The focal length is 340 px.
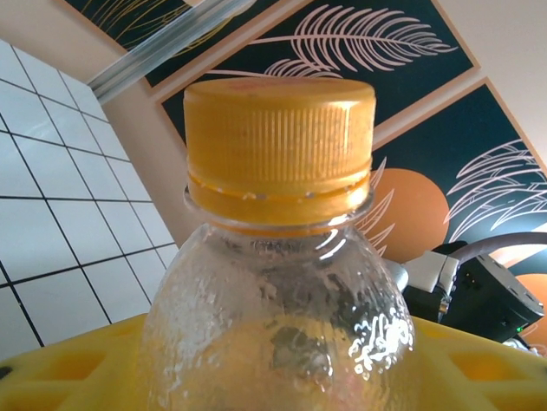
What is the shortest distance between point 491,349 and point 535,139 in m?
0.803

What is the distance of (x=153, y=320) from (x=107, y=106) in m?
0.853

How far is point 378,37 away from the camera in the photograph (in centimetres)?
72.5

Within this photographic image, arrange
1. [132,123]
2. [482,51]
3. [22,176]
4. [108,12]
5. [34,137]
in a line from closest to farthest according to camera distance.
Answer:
[22,176]
[34,137]
[108,12]
[482,51]
[132,123]

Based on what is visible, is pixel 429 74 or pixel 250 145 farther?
pixel 429 74

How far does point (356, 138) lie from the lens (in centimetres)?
6.6

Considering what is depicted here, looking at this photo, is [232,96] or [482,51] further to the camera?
[482,51]

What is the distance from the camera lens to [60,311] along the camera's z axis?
0.364 meters

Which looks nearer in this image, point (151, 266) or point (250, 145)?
point (250, 145)

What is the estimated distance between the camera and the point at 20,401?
0.189 feet

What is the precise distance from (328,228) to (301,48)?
76.3 cm

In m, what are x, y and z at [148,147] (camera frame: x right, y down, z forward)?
(-0.290, -0.134, 0.791)

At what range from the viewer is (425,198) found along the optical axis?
721 mm

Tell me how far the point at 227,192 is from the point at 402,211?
0.719 m

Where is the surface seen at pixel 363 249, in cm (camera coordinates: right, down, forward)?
(2.1, 1.0, 7.9)

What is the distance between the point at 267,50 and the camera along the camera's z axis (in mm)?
757

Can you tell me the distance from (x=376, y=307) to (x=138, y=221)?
2.019ft

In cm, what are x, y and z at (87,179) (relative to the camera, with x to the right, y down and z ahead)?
(-30.0, -4.1, 54.9)

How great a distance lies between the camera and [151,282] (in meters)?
0.556

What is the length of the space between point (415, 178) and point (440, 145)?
8.4 cm

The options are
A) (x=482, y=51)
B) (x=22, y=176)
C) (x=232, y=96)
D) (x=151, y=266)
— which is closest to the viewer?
(x=232, y=96)

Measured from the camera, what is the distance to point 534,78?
0.690 metres

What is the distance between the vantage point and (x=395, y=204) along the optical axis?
0.729 meters
